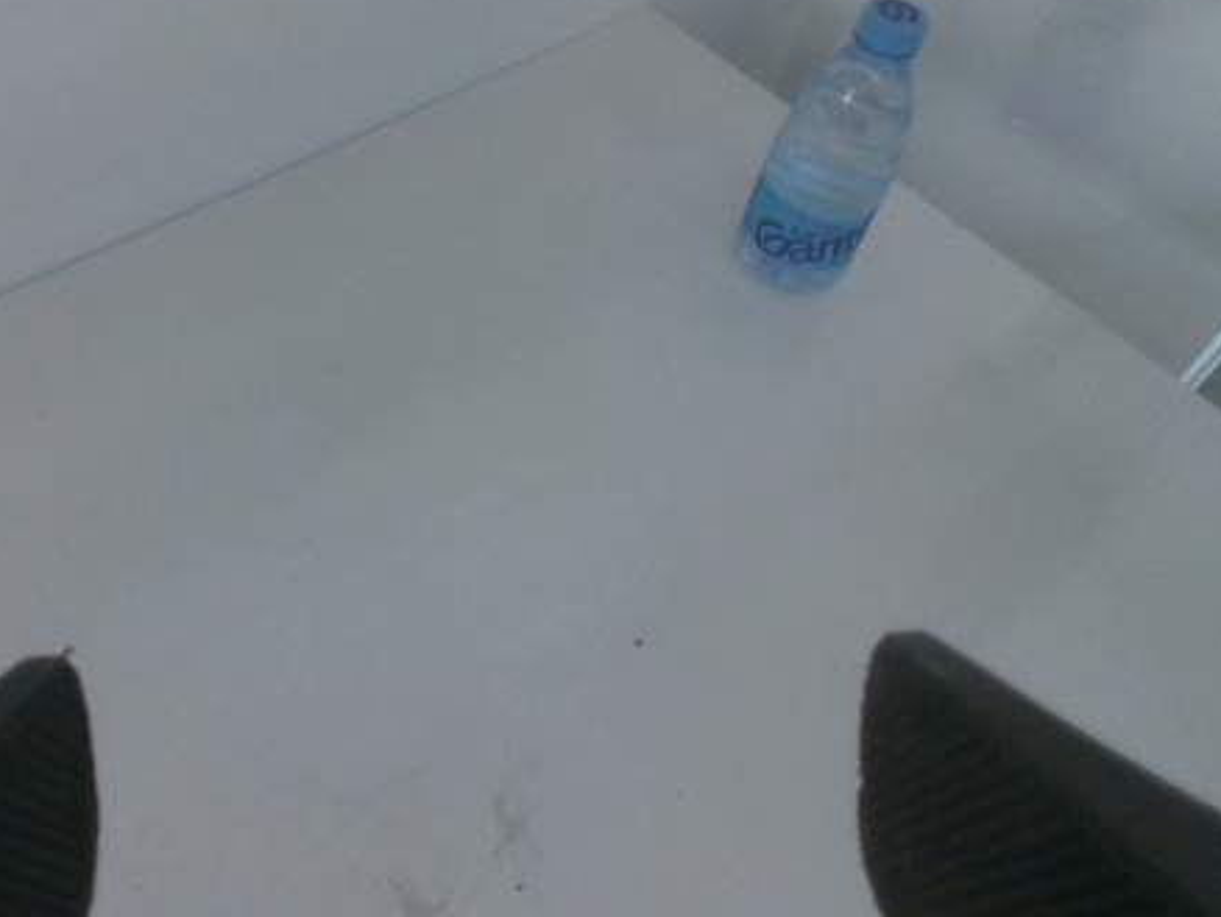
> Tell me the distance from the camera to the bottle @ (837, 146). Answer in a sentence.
The bottle @ (837, 146) appears at a camera distance of 61.9 centimetres.
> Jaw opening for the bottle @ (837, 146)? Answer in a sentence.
The span of the bottle @ (837, 146) from edge to edge is 5.6 centimetres.
